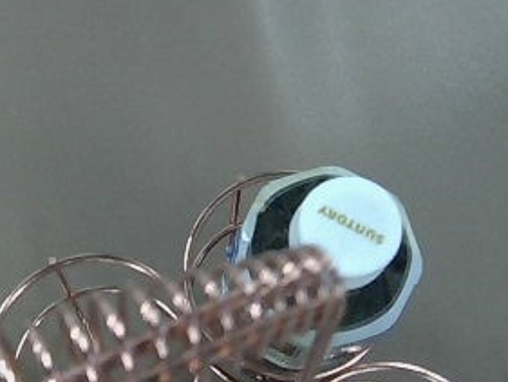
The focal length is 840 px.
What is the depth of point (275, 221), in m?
0.299
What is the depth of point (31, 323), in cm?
44.9
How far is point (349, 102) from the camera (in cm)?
48.6
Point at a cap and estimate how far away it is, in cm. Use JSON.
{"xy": [348, 216], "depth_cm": 27.5}
